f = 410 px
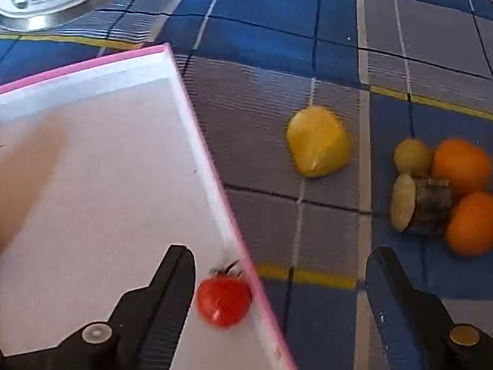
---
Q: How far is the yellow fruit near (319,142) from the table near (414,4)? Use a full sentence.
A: In the real scene, the yellow fruit near (319,142) and the table near (414,4) are separated by 24.6 centimeters, point to point.
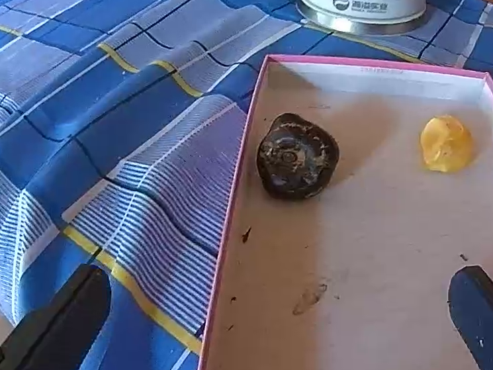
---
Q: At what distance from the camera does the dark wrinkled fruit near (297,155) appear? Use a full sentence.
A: From where the picture was taken, the dark wrinkled fruit near (297,155) is about 23.7 centimeters away.
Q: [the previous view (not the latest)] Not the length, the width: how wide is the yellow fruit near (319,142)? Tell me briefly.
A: Width-wise, the yellow fruit near (319,142) comes in at 3.9 centimeters.
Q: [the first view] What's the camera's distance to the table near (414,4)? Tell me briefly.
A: The depth of the table near (414,4) is 39.7 centimeters.
